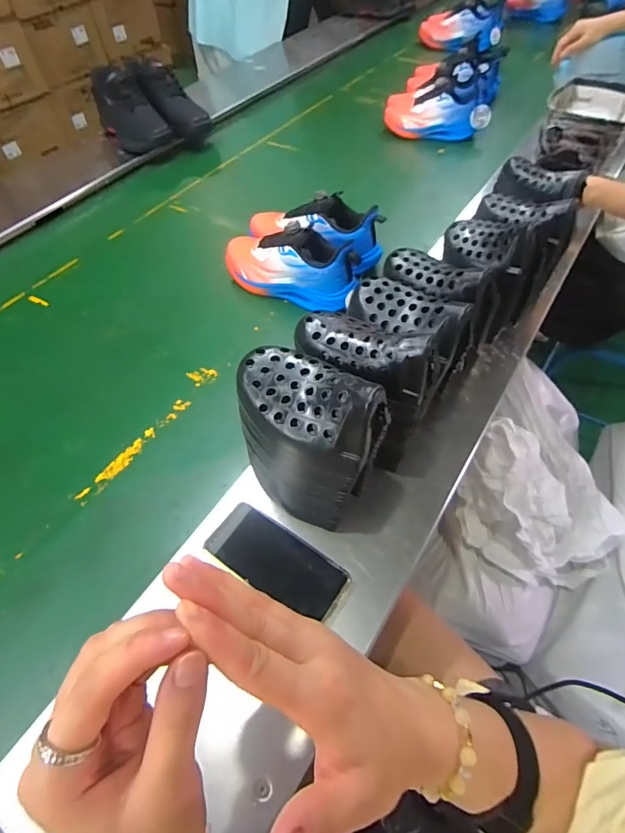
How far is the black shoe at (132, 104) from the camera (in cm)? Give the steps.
Edges: (94, 69), (153, 149)
Real size across the line of sight ≈ 26.4 cm
Size in the image = √((153 − 94)² + (149 − 69)²) = 99 px
Focal length ≈ 430 px
Distance = focal length × real size ÷ size in the image = 430 × 26.4 ÷ 99 = 114.7 cm
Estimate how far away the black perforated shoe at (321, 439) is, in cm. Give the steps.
Edges: (236, 375), (385, 436)
Real size across the line of sight ≈ 16.8 cm
Size in the image = √((385 − 236)² + (436 − 375)²) = 161 px
Distance = focal length × real size ÷ size in the image = 430 × 16.8 ÷ 161 = 44.9 cm
